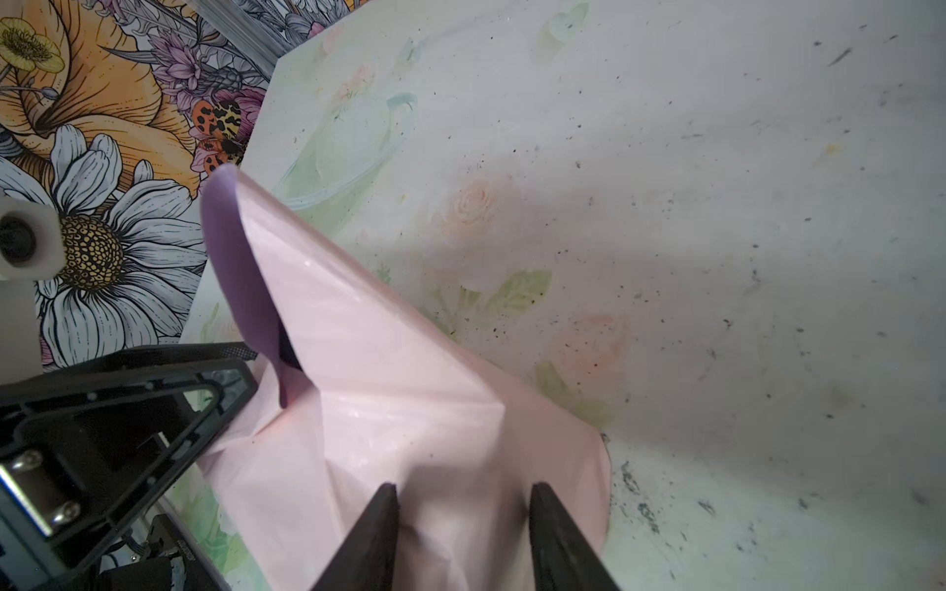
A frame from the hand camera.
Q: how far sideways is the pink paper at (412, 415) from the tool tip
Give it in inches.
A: left by 0.5 inches
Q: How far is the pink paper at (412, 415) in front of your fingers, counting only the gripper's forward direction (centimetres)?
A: approximately 0.9 centimetres
